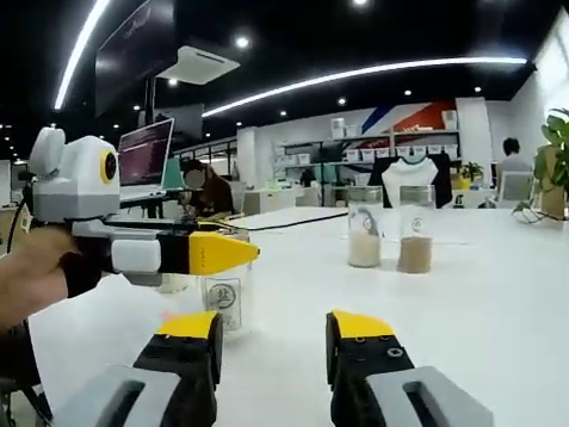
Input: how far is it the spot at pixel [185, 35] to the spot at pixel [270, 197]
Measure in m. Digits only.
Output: 2.53
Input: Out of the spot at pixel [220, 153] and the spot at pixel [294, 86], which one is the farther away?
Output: spot at pixel [220, 153]
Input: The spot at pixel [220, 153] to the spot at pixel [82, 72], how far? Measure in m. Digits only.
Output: 3.65
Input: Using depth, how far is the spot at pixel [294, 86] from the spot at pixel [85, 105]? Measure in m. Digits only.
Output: 4.06
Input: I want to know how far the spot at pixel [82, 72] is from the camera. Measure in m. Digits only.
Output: 2.39
